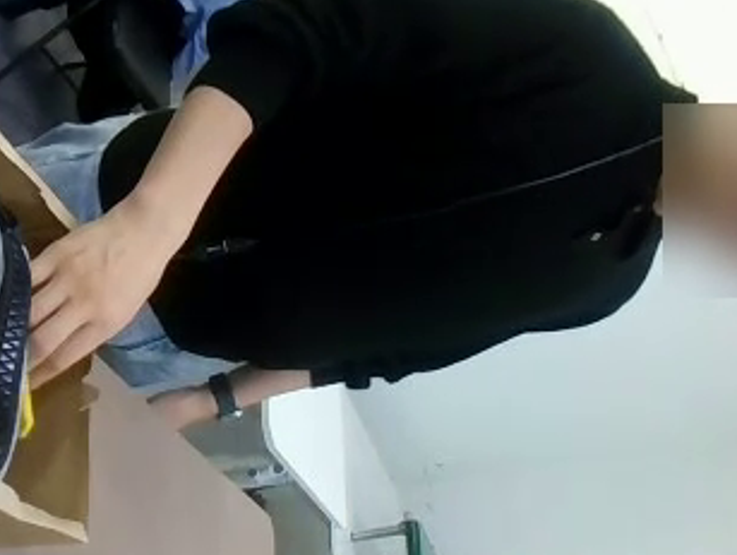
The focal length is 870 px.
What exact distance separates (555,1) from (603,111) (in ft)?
0.381

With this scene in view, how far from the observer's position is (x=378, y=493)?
94.40 inches

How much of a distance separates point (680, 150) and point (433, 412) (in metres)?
3.266

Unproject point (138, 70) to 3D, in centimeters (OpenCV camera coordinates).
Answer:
(-57.7, -53.9, 213.9)

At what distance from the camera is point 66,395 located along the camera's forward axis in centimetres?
62.4

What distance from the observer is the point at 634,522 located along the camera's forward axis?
375.3 centimetres

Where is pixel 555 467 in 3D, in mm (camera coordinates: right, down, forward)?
(914, 891, 4058)

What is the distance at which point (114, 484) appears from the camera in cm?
79.9

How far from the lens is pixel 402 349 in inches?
36.57

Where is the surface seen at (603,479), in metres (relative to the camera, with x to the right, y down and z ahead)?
(1.130, 0.927, 3.950)

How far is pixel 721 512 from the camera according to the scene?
3682 mm

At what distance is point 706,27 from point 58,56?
2325 millimetres

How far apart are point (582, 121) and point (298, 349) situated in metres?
0.378

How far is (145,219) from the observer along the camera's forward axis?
0.640 metres

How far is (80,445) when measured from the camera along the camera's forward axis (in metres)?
0.603

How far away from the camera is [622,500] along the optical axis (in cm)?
383.8

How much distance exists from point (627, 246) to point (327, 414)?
1116 mm

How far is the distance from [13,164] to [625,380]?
356.5 cm
